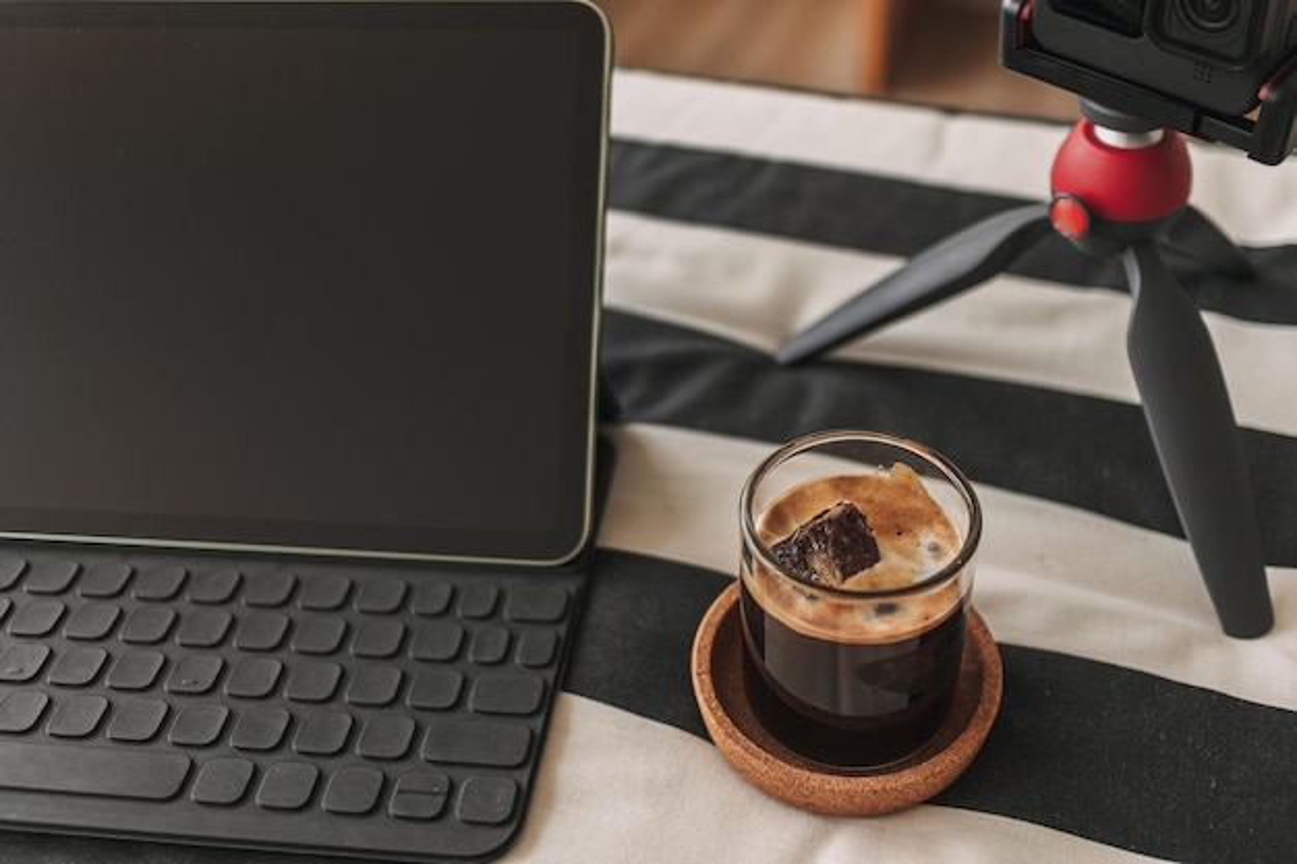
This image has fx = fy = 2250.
The round cork saucer has a depth from the camera of 616 millimetres.
Measured from the camera, the black tripod leg at (1198, 440) is 674 millimetres away.
The distance between the camera and the glass coffee cup comes out to 585 millimetres.
Measured in 3D, the distance from the tripod at (1163, 328) to the glass coffee cup at (856, 593) is 162 millimetres.
The tripod lies at roughly 686 millimetres from the camera.
From the black tripod leg at (1198, 440) to point (1175, 44) it is 122 millimetres.
